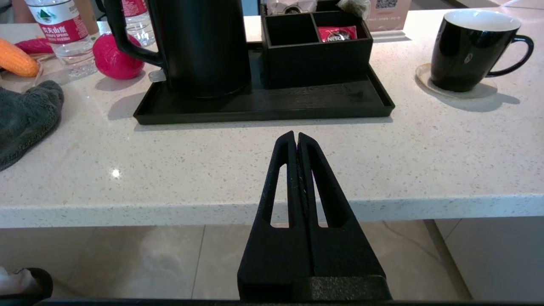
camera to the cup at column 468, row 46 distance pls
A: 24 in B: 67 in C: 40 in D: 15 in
D
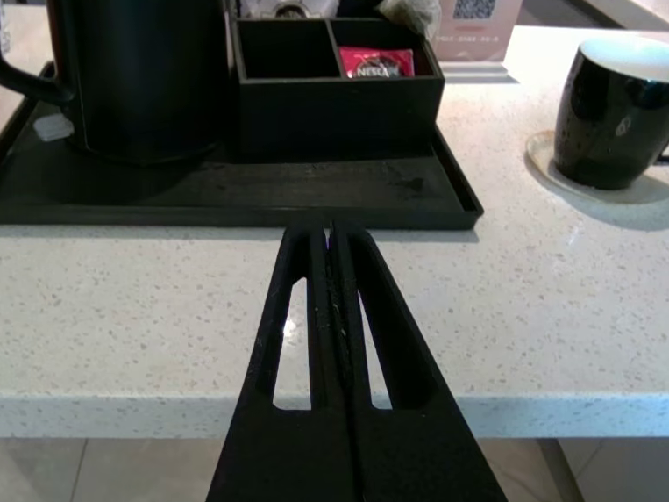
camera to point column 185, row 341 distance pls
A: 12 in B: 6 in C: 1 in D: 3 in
A
